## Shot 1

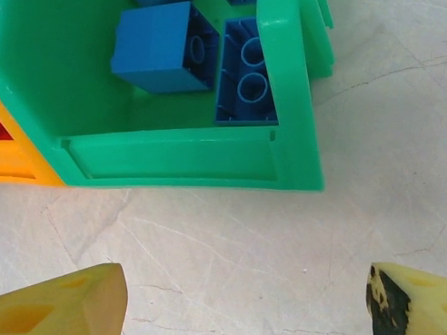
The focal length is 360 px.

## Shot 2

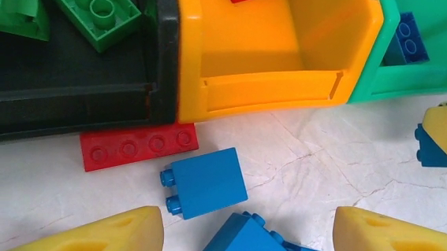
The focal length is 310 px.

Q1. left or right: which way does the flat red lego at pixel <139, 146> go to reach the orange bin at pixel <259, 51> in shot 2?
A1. right

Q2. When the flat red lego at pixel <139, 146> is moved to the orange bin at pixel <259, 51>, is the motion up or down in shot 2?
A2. up

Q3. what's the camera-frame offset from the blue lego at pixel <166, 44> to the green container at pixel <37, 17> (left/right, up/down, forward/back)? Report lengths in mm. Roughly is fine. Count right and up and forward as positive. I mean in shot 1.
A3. [-50, 8, -13]

